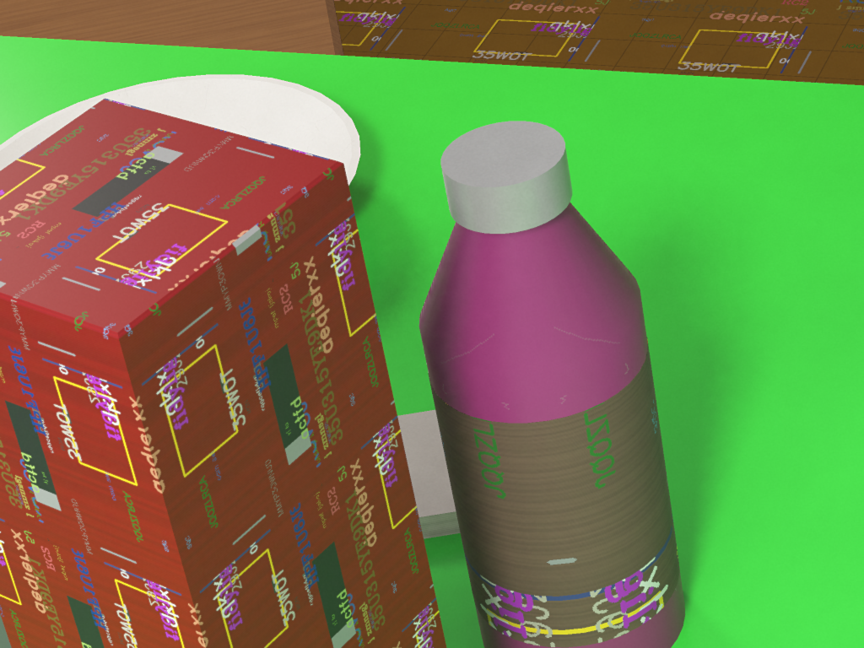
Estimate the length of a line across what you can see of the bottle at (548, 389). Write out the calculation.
True size ≈ 5.5 cm
Edges: (435, 407), (652, 374)
Size in the image = √((652 − 435)² + (407 − 374)²) = 219 px
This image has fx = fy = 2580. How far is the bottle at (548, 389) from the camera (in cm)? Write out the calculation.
Depth = focal length × true size / size in the image = 2580 × 5.5 / 219 = 64.8 cm
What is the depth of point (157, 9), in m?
1.996
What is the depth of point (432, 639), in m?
0.603
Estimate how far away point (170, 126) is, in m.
0.557
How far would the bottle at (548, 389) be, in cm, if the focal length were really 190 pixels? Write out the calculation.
Depth = focal length × true size / size in the image = 190 × 5.5 / 219 = 4.8 cm
